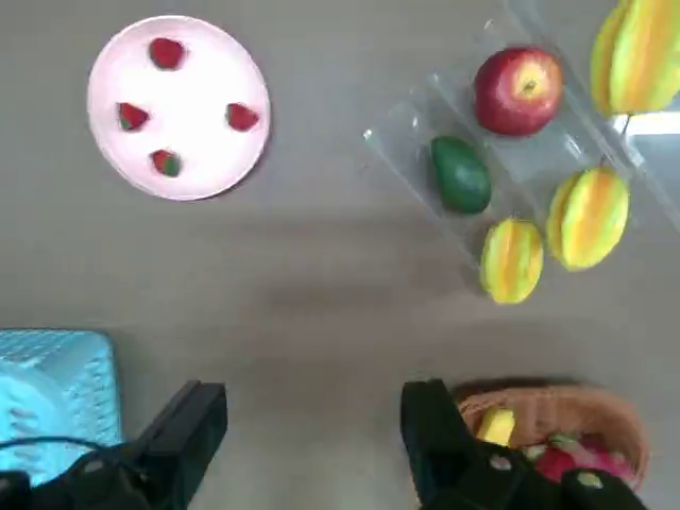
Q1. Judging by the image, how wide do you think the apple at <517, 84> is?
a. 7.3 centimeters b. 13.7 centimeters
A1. a

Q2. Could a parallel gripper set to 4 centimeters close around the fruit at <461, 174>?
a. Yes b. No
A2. b

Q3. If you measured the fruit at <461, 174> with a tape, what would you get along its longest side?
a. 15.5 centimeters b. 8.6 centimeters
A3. b

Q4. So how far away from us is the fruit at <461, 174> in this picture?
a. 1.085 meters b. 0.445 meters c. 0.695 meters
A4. b

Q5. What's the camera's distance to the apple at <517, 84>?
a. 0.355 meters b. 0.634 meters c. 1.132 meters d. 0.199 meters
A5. a

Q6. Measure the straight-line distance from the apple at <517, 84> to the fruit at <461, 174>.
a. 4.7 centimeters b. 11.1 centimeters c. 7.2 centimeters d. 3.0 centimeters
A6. b

